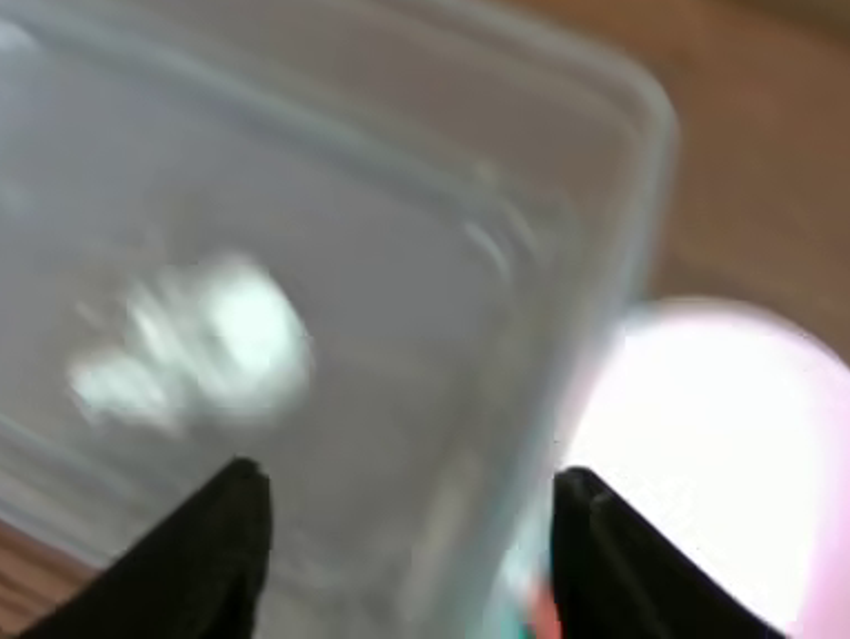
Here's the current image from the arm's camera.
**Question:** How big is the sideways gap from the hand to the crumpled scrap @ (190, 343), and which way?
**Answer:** Left: 8.4cm.

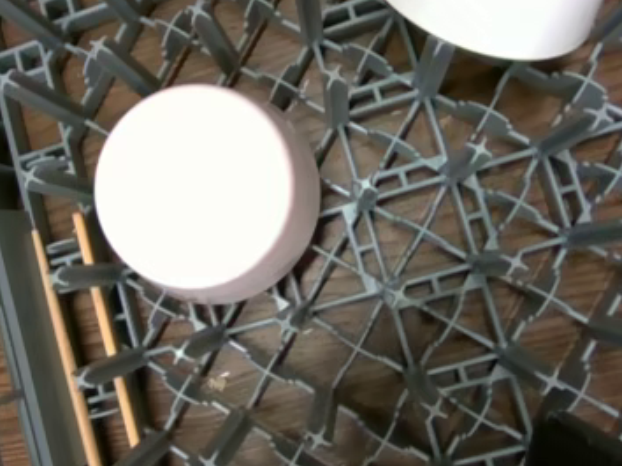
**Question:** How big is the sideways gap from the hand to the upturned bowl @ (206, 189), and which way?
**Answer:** Left: 2.7cm.

